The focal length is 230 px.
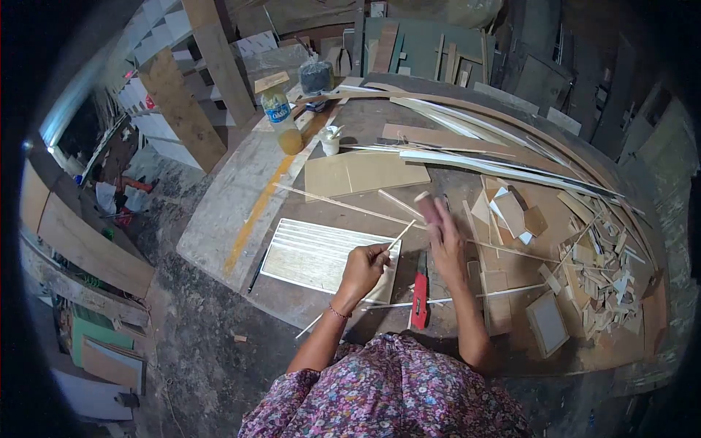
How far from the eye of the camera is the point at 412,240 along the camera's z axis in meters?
0.564

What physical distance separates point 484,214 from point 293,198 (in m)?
0.558

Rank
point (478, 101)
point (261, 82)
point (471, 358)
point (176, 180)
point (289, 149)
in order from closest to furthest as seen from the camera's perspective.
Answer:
point (471, 358) → point (261, 82) → point (289, 149) → point (478, 101) → point (176, 180)

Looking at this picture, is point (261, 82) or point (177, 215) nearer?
point (261, 82)

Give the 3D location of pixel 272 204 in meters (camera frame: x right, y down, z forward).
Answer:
(-0.308, -0.074, 0.716)

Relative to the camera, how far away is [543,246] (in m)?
0.529

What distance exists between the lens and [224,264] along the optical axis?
0.633m

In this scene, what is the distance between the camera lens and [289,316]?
496 mm

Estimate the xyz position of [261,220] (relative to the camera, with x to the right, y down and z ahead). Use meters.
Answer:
(-0.337, -0.021, 0.692)

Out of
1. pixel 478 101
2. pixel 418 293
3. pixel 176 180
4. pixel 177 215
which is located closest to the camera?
pixel 418 293

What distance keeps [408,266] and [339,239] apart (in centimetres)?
18.8

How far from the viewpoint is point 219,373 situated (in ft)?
3.748

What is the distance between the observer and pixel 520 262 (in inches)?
19.76

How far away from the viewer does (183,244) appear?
26.76 inches

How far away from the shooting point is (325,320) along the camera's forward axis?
0.324 m

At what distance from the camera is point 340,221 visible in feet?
1.977

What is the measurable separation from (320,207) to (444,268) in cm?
40.3

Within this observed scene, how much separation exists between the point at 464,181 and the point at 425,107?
14.73 inches

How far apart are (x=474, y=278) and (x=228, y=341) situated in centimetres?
168.2

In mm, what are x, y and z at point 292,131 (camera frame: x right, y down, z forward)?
(-278, -373, 798)

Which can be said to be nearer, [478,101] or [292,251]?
[292,251]

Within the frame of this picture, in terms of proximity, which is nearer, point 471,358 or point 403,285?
point 471,358

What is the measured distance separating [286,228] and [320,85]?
835 millimetres
